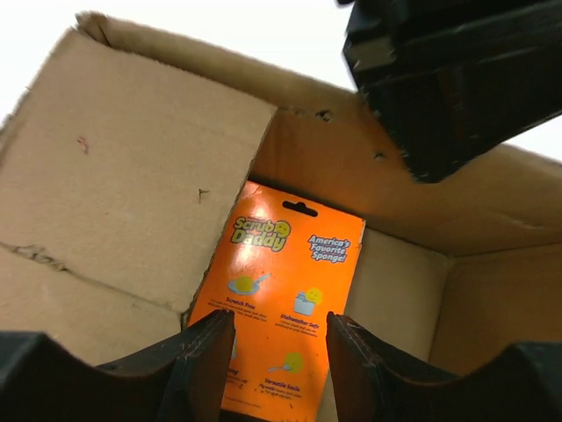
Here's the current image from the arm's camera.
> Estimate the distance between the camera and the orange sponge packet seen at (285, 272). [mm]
About 230 mm.
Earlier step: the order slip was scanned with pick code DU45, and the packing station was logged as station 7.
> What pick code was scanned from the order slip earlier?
The pick code scanned earlier was DU45.
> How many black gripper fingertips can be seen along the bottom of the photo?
Two.
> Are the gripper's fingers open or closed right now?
The gripper is open, with a gap between its fingers.
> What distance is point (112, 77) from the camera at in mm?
138 mm.
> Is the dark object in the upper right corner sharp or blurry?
Blurry and out of focus.
